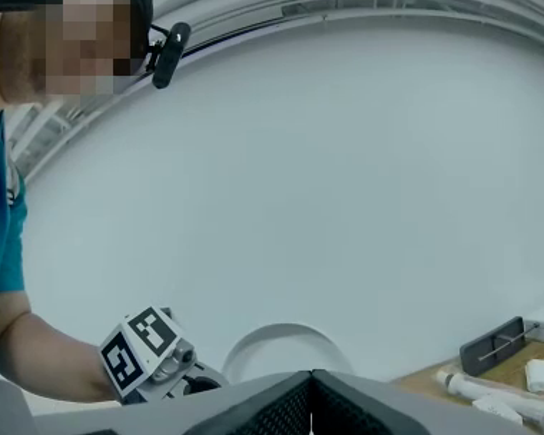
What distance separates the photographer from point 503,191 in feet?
2.056

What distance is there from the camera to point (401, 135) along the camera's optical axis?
804 mm

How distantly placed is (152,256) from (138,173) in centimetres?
46.0

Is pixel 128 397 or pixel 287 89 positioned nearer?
pixel 128 397

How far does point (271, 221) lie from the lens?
80.9cm

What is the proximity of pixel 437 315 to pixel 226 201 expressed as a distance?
0.905 metres

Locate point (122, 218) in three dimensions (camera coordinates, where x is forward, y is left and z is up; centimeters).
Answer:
(102.1, 74.9, 2.2)

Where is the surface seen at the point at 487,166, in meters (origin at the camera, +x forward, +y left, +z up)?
(0.675, -0.908, 0.277)

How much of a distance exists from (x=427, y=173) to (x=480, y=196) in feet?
0.829

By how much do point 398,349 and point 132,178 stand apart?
1.425 metres

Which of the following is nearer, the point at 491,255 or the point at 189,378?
the point at 189,378

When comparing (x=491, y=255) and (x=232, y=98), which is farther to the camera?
(x=232, y=98)

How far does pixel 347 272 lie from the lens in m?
0.687

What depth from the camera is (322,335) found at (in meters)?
0.452

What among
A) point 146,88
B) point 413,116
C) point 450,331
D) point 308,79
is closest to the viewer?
point 450,331

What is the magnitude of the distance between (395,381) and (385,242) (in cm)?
49.5

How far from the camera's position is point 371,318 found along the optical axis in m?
0.618

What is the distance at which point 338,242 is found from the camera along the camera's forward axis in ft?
2.381

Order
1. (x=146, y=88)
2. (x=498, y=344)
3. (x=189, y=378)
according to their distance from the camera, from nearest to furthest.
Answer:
(x=189, y=378)
(x=498, y=344)
(x=146, y=88)

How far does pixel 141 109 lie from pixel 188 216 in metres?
0.901

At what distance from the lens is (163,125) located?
114.0 centimetres

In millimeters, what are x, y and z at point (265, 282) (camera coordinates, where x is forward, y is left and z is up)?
(745, 27, -228)

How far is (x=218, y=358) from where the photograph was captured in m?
0.705
